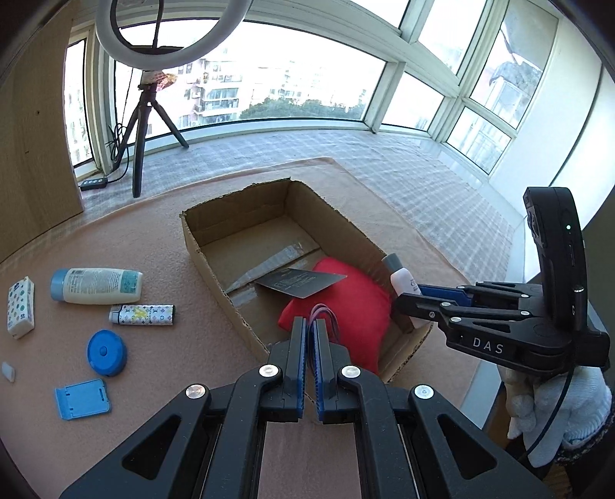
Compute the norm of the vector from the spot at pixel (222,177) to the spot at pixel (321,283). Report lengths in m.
About 0.292 metres.
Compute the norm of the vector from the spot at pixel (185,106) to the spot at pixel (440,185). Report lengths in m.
About 0.776 metres.
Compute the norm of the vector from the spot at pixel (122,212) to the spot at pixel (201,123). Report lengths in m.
About 0.328 metres.
